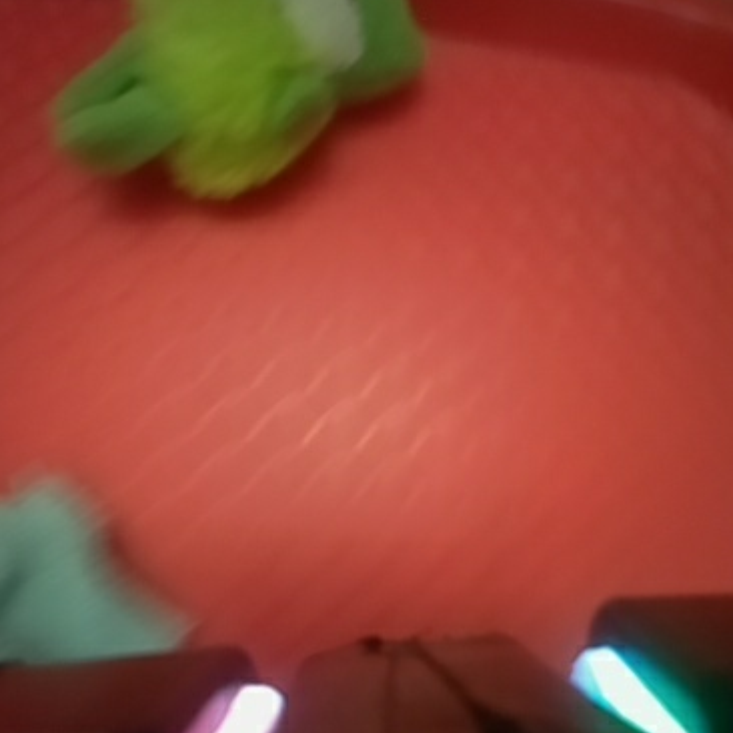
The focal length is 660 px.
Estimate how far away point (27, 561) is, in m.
0.12
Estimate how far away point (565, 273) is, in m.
0.15
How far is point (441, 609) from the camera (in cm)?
14.7
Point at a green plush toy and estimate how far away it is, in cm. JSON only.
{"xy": [235, 67], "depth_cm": 11.5}
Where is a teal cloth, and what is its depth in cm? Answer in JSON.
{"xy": [9, 581], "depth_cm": 12.1}
